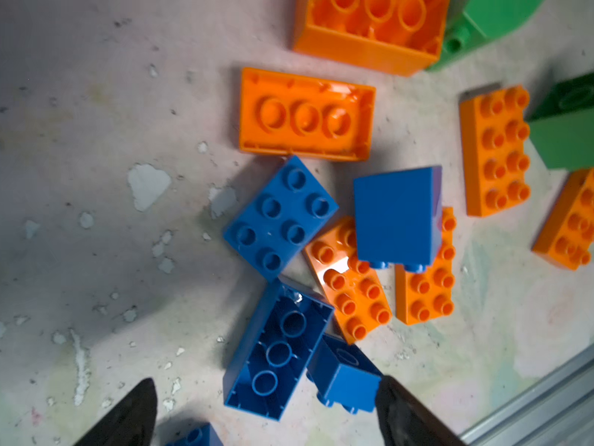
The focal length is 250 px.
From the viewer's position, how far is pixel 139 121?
108 millimetres

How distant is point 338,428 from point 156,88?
0.21 metres

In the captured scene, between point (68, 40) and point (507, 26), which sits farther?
point (507, 26)

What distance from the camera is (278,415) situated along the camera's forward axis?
122 mm

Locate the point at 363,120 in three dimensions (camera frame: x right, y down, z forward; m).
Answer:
(0.031, -0.047, 0.134)

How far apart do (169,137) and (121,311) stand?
8.3cm

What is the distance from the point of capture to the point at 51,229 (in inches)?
3.93

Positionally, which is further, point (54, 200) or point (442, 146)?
point (442, 146)

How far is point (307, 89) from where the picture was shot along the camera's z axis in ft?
0.41

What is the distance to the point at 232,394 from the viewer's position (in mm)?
117

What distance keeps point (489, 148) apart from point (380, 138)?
0.06 m

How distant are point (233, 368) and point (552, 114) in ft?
0.75

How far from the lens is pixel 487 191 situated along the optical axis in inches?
6.49

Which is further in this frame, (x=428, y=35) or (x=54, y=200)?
(x=428, y=35)

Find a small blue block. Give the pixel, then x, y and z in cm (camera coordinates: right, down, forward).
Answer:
(342, 378), at (2.1, 7.2, 12.3)

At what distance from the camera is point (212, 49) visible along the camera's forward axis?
0.379 feet

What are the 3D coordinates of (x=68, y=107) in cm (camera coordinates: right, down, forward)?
(-9.8, -4.7, 9.9)

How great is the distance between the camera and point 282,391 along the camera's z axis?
0.13 meters
